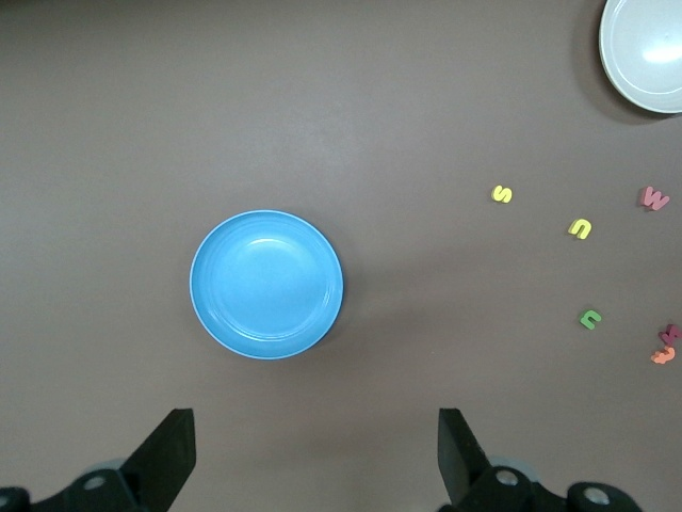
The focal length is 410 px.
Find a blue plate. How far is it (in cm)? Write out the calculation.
Location: (266, 280)
Opposite edges: (190, 284), (342, 284)
Apparent size = 342 - 190 = 152 px
Physical size ~ 19.8 cm
Distance = focal length * physical size / apparent size = 410 * 19.8 / 152 = 53.4 cm
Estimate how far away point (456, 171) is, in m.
0.543
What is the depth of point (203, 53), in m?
0.516
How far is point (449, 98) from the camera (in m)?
0.530
